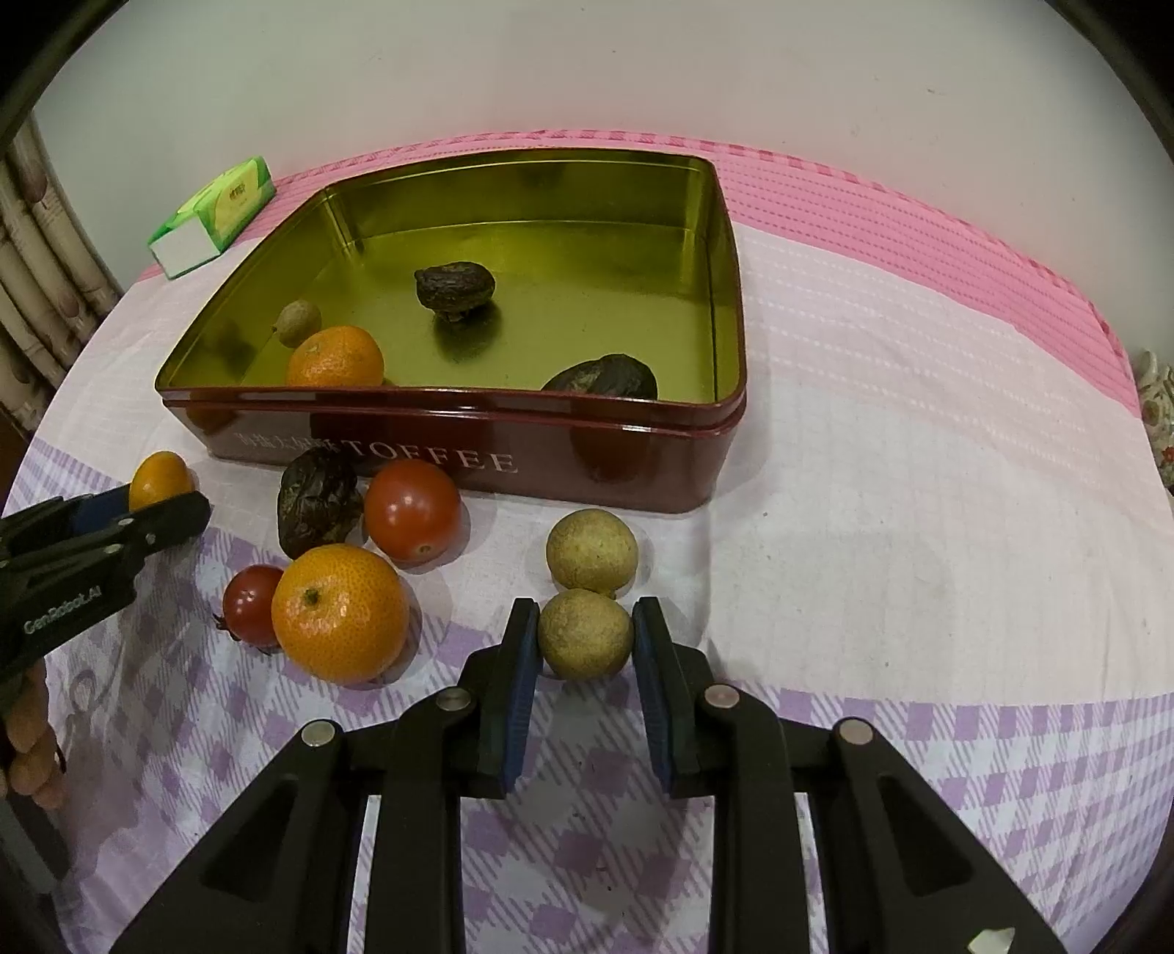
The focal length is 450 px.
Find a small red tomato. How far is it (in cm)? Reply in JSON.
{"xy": [413, 501], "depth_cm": 12.2}
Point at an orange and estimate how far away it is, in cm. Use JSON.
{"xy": [340, 601], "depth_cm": 10.3}
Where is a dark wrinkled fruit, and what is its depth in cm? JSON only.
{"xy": [320, 505], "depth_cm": 12.3}
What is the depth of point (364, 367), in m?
0.15
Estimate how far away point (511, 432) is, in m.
0.12
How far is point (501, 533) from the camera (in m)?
0.14
